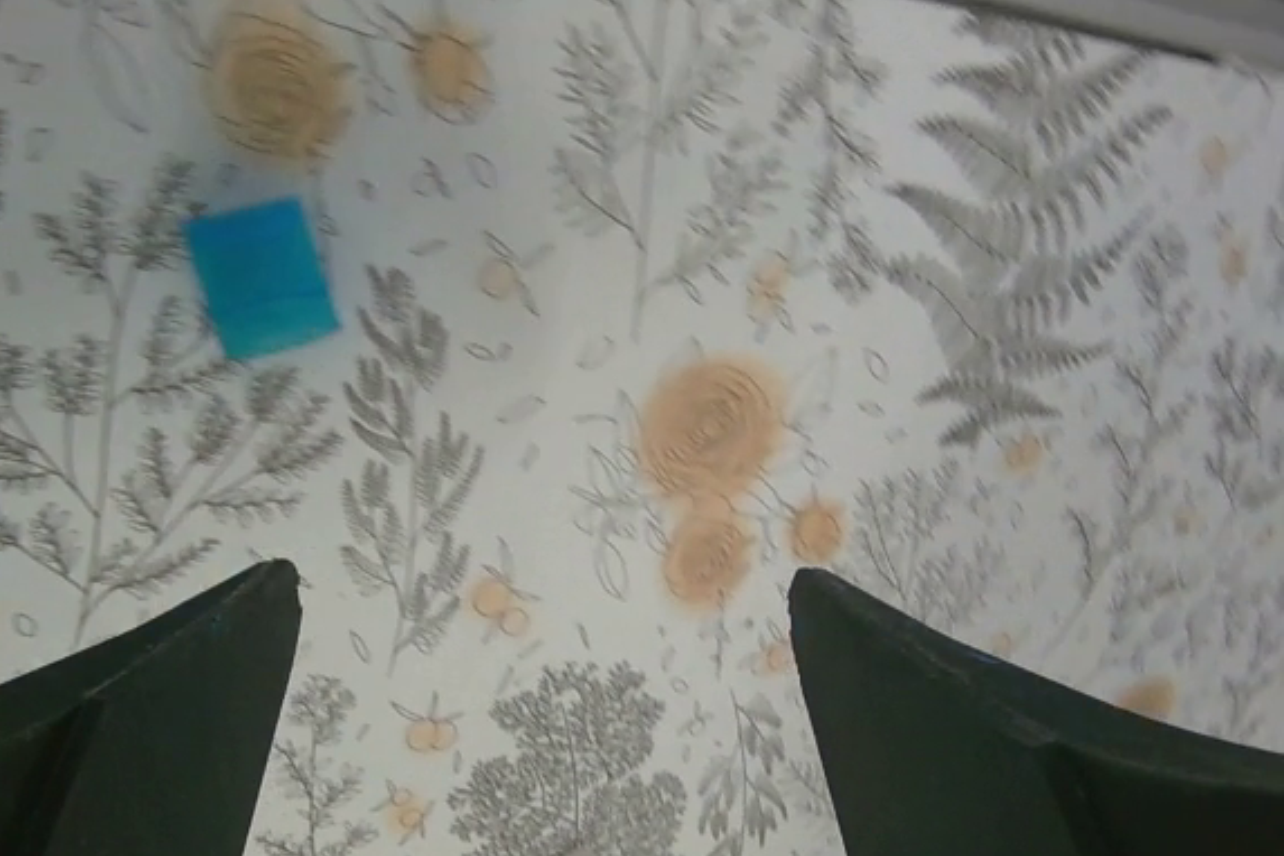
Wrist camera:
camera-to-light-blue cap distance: 19 cm.
